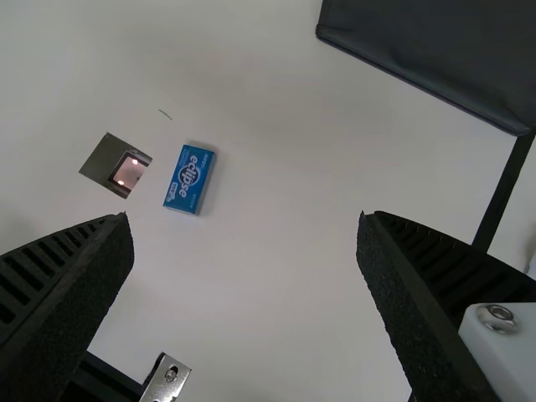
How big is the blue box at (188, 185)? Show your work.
Actual size ≈ 7.6 cm
Edges: (180, 211), (200, 148)
Size in pixels = √((200 − 180)² + (211 − 148)²) = 66 px
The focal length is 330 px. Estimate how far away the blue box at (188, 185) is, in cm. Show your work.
Distance from the camera = focal length × actual size / size in pixels = 330 × 7.6 / 66 = 38.0 cm
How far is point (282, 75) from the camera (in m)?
0.433
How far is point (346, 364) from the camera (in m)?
0.359
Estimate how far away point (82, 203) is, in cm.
39.1
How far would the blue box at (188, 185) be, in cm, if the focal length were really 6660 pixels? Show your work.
Distance from the camera = focal length × actual size / size in pixels = 6660 × 7.6 / 66 = 766.9 cm
